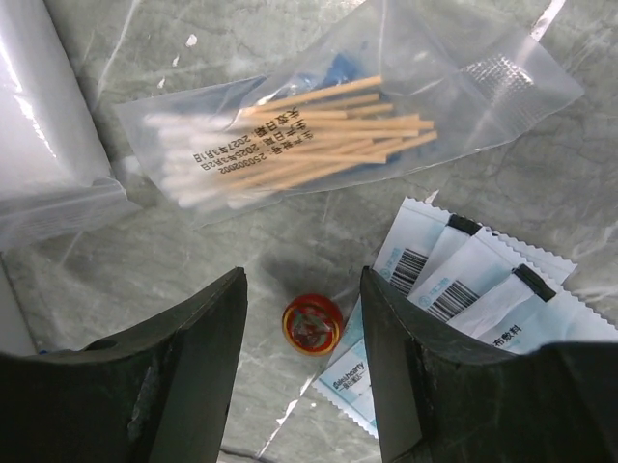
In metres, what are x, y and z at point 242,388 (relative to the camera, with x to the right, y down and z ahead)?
(-0.038, 0.082, 0.195)

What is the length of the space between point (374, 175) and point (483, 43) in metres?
0.050

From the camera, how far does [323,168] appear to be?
0.125 meters

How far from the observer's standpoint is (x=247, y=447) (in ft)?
0.700

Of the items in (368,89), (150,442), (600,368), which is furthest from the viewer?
(368,89)

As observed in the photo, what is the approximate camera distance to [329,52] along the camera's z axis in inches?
4.72

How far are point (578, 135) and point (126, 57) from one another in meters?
0.157

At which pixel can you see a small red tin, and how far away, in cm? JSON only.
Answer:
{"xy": [312, 324], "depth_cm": 15.5}

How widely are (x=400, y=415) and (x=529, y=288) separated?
0.078m

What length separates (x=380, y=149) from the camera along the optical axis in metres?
0.117

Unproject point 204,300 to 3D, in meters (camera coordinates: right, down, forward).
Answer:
(-0.031, 0.020, 0.106)

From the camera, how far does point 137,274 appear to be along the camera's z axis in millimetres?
184

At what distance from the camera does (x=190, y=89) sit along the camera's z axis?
13.9 cm

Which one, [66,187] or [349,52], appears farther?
[66,187]

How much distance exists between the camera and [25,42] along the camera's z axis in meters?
0.130

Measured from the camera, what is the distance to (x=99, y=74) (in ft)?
0.483

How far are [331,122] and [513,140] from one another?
0.057 m

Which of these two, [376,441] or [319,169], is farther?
[376,441]
